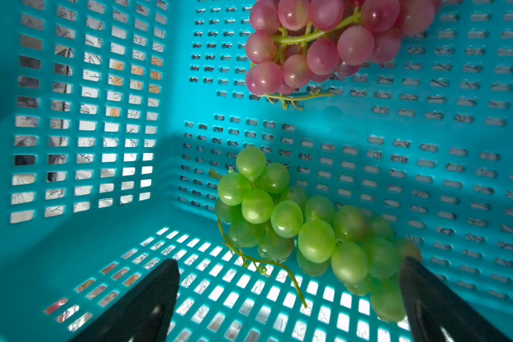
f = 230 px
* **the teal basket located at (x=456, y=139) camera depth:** 147 mm
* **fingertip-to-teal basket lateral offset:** Right by 110 mm
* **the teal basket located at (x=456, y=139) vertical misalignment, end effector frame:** Up by 24 mm
